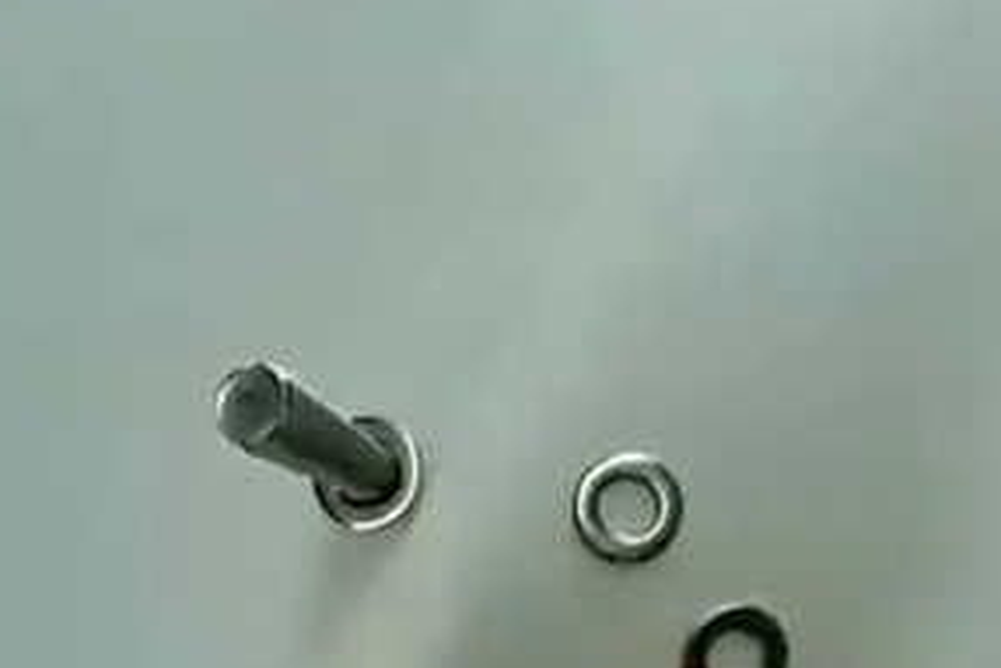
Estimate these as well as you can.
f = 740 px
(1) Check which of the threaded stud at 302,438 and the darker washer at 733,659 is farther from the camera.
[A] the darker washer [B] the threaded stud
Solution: [A]
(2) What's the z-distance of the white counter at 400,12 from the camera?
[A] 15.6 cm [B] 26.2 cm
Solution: [A]
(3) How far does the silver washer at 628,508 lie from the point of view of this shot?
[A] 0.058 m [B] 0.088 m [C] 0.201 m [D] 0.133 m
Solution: [D]
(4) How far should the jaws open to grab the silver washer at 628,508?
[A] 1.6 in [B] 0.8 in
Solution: [B]
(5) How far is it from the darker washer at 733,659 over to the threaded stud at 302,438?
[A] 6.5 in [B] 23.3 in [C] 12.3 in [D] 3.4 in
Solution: [D]
